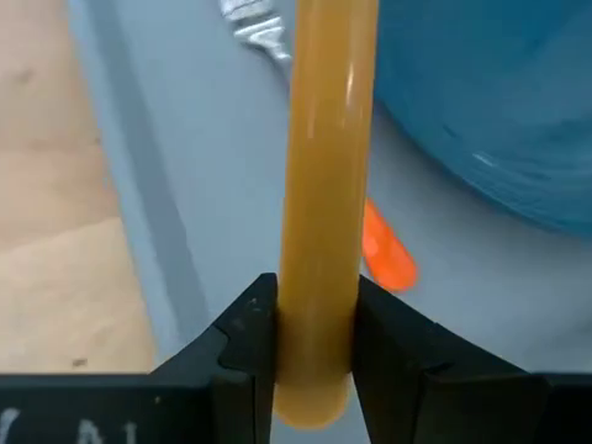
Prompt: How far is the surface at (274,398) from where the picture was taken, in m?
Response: 0.089 m

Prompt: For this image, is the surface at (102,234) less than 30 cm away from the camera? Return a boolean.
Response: true

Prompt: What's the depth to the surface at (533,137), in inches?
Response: 8.8 in

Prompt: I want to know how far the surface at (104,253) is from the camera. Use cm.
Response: 17.1 cm

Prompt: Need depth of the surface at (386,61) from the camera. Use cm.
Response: 21.1 cm

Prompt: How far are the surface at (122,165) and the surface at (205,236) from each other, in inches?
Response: 2.0 in

